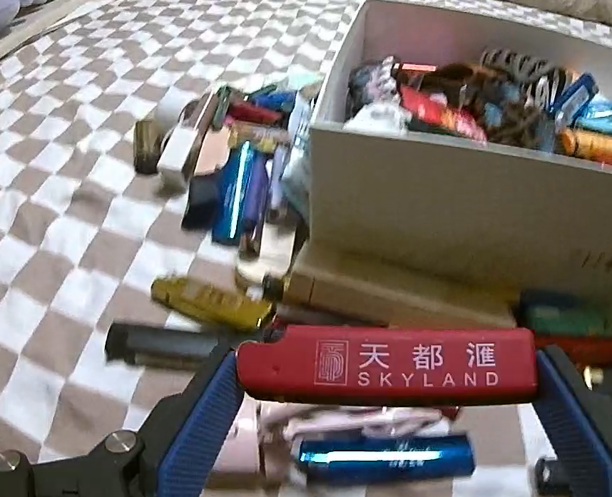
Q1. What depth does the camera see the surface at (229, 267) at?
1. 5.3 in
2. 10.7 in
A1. 2

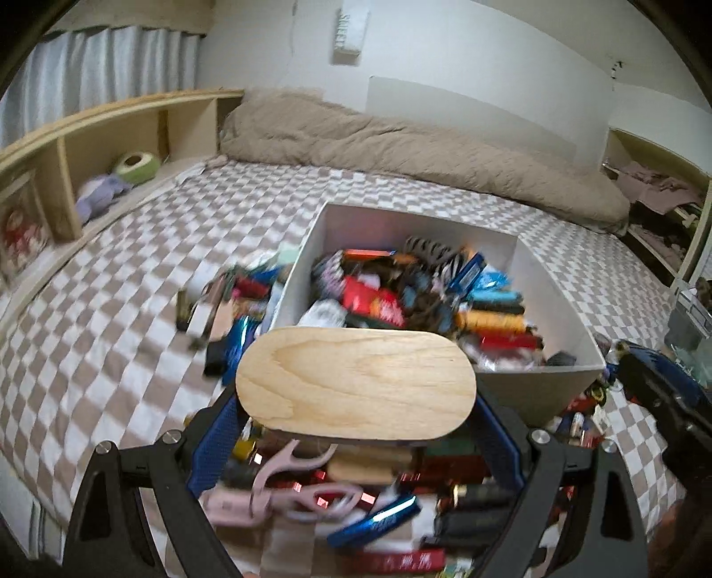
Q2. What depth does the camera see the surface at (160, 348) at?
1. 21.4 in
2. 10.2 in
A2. 2

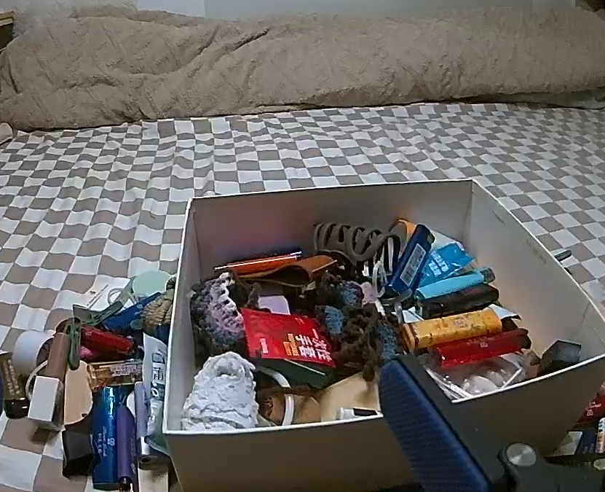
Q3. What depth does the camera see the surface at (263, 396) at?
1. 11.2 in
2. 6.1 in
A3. 1

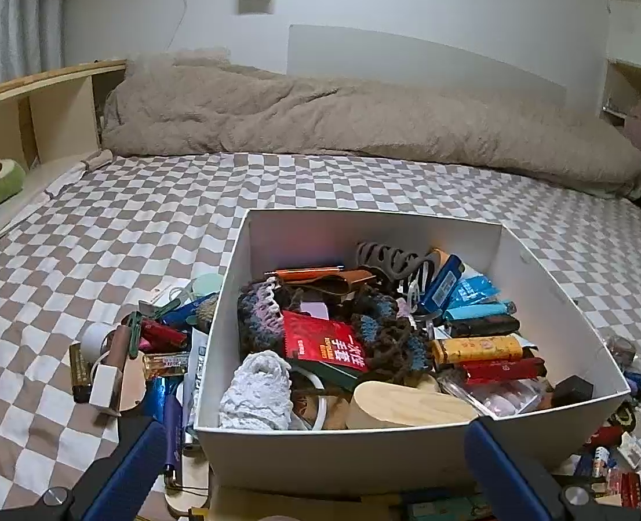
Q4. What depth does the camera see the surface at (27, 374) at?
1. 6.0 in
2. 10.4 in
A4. 2

